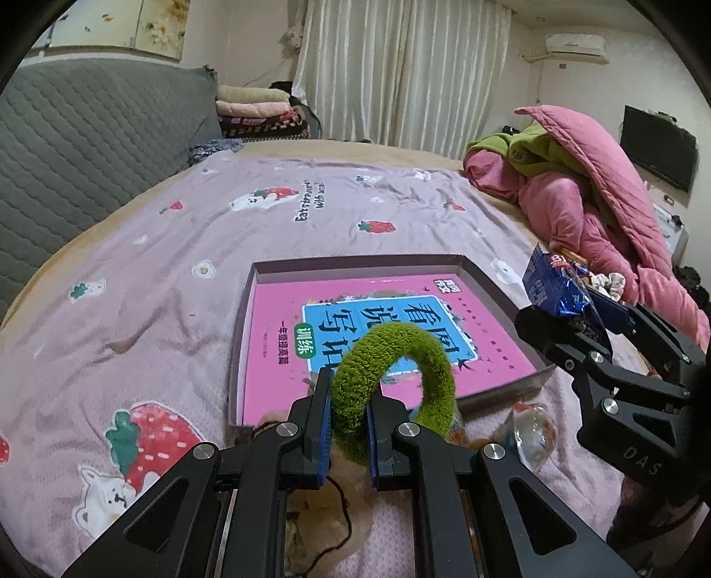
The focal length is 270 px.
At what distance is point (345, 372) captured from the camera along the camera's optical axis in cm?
9.8

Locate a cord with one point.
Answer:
(348, 513)

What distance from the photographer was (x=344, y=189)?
0.649 meters

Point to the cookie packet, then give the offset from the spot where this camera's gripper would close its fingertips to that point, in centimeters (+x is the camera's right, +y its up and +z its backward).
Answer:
(555, 284), offset (9.6, 4.4, 2.7)

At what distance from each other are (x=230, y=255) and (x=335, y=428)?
1.161 feet

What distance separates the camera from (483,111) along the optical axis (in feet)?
7.235

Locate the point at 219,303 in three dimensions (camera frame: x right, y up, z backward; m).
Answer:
(-0.158, 0.002, -0.302)

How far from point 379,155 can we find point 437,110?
73.01 inches

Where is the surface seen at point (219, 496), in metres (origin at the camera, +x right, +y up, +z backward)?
(-0.035, -0.051, -0.054)

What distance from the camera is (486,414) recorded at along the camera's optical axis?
0.695 feet

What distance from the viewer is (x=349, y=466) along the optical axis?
0.140 meters

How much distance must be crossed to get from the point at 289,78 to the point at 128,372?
280.6 centimetres

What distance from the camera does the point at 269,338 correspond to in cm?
26.8

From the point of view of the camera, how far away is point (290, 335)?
0.275 metres

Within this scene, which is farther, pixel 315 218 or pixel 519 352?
pixel 315 218

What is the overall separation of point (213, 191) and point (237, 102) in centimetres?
135.2

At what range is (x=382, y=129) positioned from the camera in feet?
7.621

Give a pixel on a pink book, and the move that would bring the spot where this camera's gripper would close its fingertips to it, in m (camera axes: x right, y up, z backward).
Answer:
(285,304), offset (-0.076, 0.035, -0.183)

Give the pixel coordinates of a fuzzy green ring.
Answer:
[400, 351]

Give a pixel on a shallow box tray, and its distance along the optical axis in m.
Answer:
(242, 320), 0.255 m

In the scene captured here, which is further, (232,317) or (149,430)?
(232,317)

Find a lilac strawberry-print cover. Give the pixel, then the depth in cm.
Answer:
(133, 284), 29.7 cm

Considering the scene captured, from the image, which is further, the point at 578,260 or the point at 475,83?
the point at 475,83
